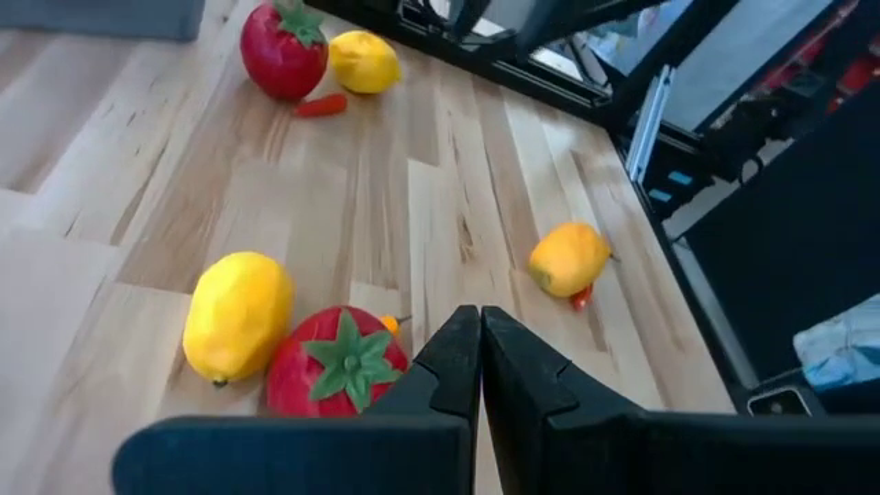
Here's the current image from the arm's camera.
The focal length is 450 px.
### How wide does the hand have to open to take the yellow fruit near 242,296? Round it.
About 4 centimeters.

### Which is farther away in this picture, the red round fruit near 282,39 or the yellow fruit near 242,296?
The red round fruit.

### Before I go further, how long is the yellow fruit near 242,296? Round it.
About 7 centimeters.

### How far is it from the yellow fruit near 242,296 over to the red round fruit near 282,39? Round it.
About 22 centimeters.

